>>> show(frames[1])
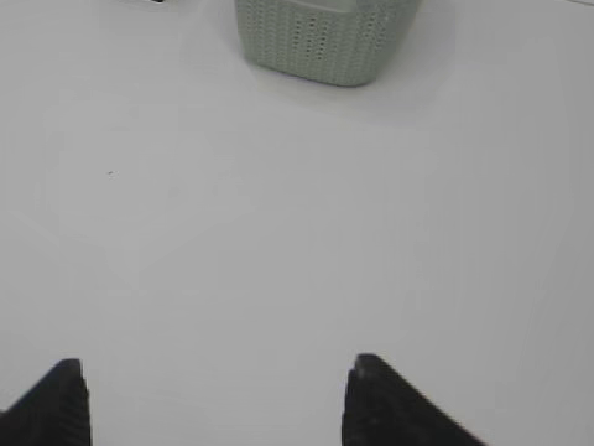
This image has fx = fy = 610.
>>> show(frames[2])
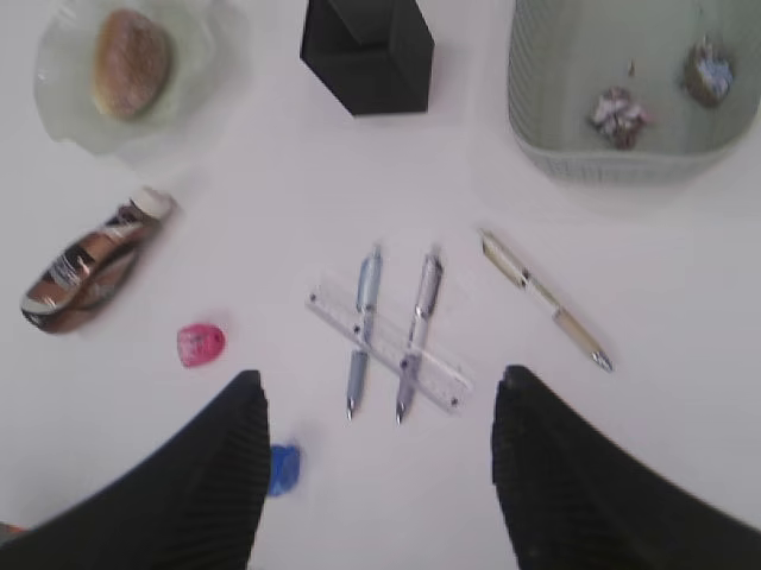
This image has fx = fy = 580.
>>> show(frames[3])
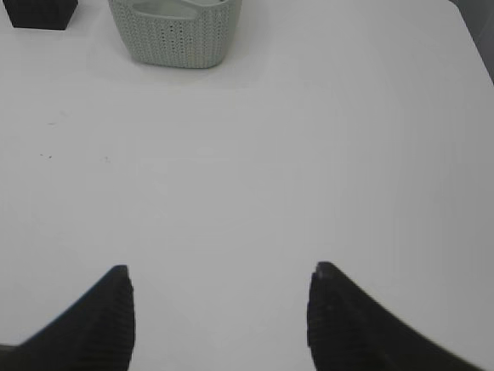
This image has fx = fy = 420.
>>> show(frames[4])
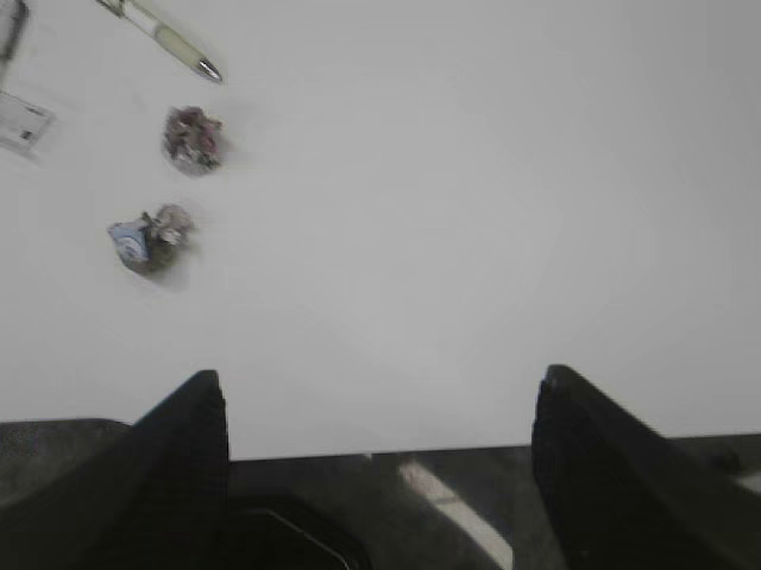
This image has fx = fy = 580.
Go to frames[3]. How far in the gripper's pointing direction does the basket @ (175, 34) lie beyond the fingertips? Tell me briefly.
The basket @ (175, 34): 40.3 cm.
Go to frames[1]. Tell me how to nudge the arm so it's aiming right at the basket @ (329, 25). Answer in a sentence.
Move 9.5 cm right and 3.5 cm up.
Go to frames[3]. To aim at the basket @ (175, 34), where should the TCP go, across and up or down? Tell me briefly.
About 4.2 cm left and 3.6 cm up.
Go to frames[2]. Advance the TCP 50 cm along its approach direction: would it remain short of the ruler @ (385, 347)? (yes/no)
no
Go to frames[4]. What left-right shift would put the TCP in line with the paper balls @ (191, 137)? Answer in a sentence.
I'd say 9.6 cm left.
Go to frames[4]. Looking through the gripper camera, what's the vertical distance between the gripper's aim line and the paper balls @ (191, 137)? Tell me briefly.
0.4 cm up.
